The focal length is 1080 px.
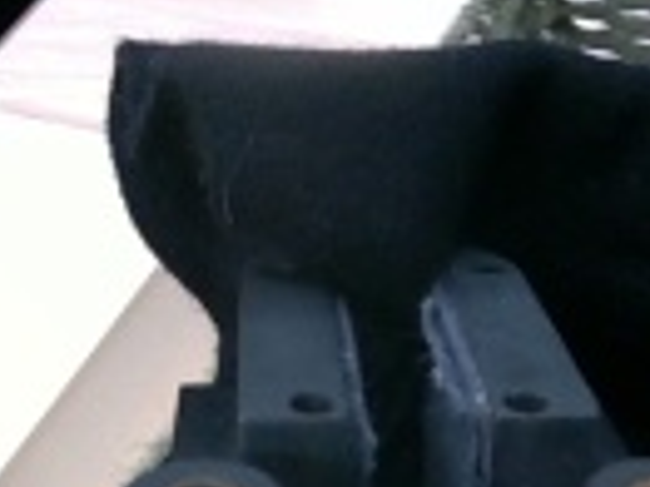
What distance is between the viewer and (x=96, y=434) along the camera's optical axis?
30.7cm

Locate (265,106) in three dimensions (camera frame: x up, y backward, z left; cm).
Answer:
(1.3, -10.6, 0.6)

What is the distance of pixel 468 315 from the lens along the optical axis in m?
0.091

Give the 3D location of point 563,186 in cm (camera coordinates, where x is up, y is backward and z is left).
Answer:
(0.6, -11.2, -2.4)

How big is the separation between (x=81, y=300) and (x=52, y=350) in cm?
2.2

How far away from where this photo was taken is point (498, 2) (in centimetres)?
26.1

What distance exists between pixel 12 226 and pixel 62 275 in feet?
0.119

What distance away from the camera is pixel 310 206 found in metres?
0.101

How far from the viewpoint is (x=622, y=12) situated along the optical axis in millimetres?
268

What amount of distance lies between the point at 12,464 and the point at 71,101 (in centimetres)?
29.4

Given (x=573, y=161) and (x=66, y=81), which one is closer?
(x=573, y=161)

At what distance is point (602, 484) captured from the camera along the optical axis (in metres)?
0.073

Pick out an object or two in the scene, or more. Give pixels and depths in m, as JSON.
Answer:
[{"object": "black cloth", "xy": [543, 191], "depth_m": 0.112}]

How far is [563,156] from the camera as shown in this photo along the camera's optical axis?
0.365 ft

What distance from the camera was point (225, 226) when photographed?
10.5 centimetres

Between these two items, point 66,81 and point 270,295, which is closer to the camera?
point 270,295

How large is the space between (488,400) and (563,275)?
1.49 inches
